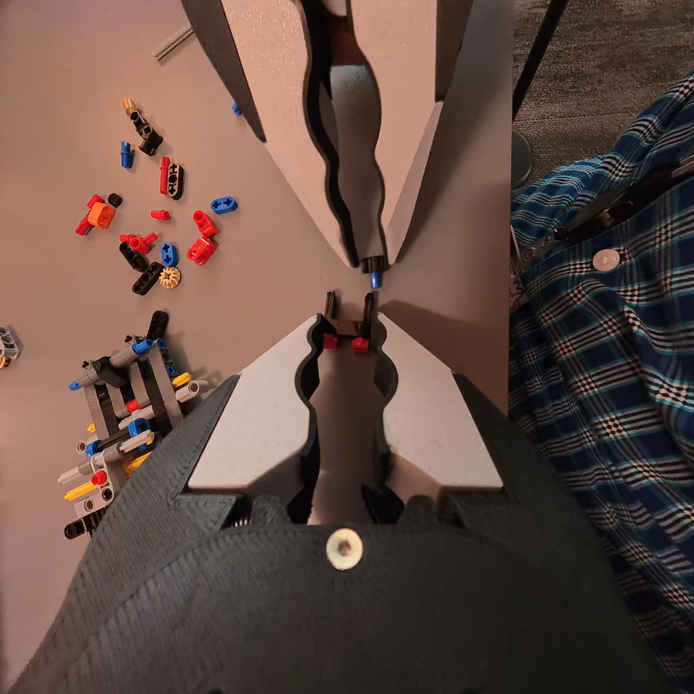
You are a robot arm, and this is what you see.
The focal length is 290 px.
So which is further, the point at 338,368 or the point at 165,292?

the point at 165,292

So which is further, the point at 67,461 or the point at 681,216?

the point at 67,461

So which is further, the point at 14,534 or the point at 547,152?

the point at 547,152

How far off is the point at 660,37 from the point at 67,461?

164.6 centimetres

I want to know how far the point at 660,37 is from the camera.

87.3 centimetres

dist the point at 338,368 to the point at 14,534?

22.1 centimetres

